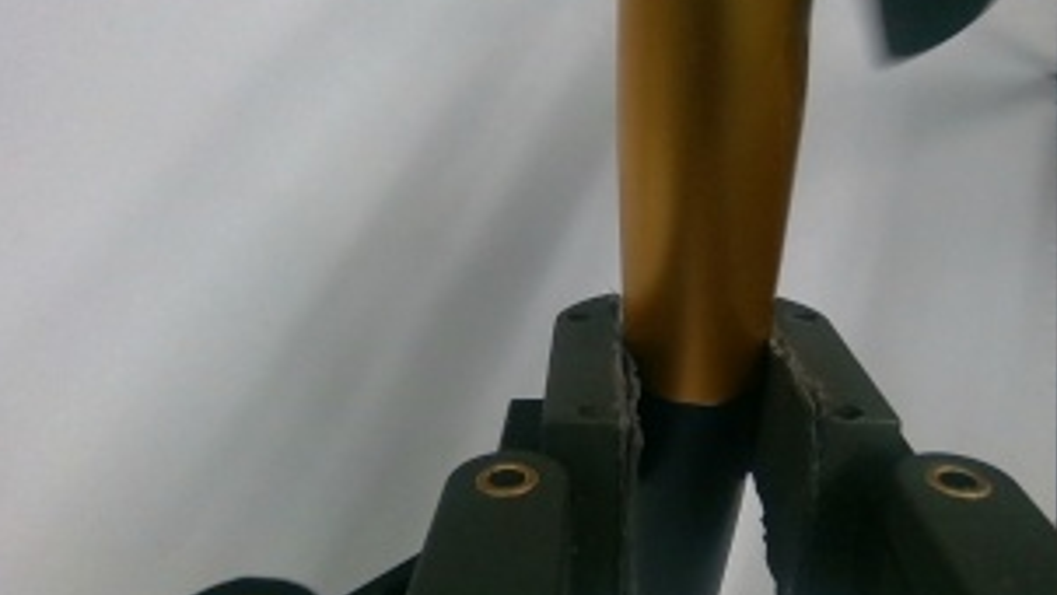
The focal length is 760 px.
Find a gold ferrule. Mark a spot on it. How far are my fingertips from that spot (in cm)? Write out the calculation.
Where the fingertips would meet: pixel (684, 362), depth ≈ 11.4 cm
Gold ferrule: pixel (715, 29), depth ≈ 6.8 cm
Ahead = object depth - fingertip depth = 6.8 - 11.4 = -4.6 cm
Right of the fingertips ≈ -0.1 cm
Down from the fingertips ≈ -3.3 cm
Distance = √(ahead² + right² + down²) = √((-4.6)² + (-0.1)² + (-3.3)²) = 5.7 cm
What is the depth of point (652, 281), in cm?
8.5
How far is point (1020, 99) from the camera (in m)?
0.30
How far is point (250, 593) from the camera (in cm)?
6.2
